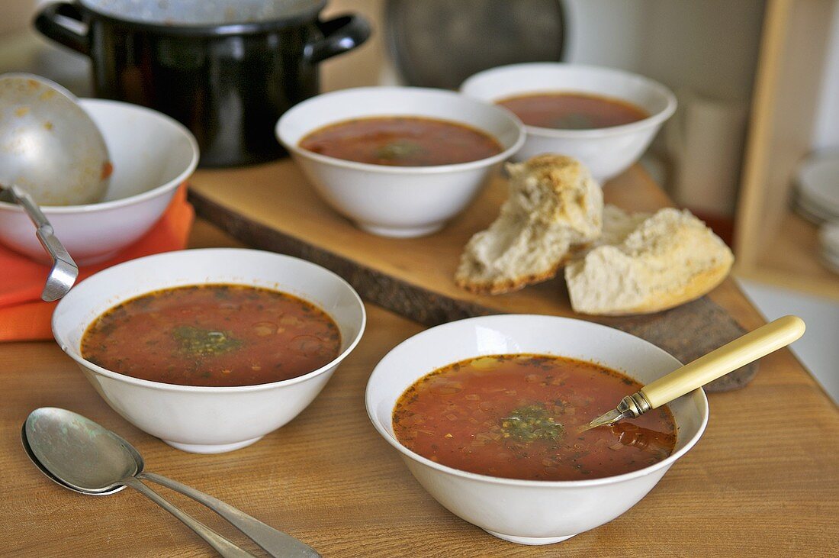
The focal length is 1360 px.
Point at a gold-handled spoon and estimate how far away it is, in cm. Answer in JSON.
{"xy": [705, 369], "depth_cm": 67.0}
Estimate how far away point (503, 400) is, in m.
0.697
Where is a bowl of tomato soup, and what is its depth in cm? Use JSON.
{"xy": [529, 423], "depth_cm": 68.1}
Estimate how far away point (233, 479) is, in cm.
71.5
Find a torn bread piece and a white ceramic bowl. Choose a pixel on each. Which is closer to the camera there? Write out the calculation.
Torn bread piece: pixel (647, 265), depth ~ 81.2 cm
White ceramic bowl: pixel (522, 496), depth ~ 62.3 cm
Compare the depths: 62.3 < 81.2
Answer: white ceramic bowl
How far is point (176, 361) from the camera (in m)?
0.723
